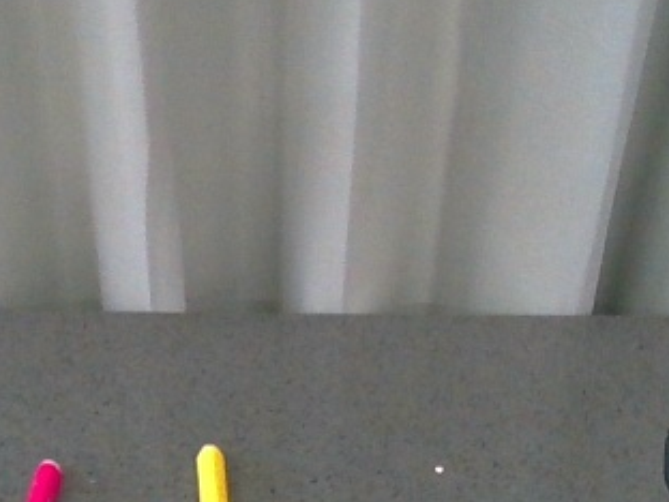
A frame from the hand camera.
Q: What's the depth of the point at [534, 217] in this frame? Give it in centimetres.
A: 65.0 centimetres
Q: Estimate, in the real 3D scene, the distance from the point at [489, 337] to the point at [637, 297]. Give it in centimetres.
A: 15.2 centimetres
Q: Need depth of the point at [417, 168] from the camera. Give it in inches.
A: 25.1 inches
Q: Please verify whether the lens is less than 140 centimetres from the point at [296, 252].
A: yes
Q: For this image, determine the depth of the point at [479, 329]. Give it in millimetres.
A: 647 millimetres
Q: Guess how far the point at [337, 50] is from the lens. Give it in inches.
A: 22.1 inches
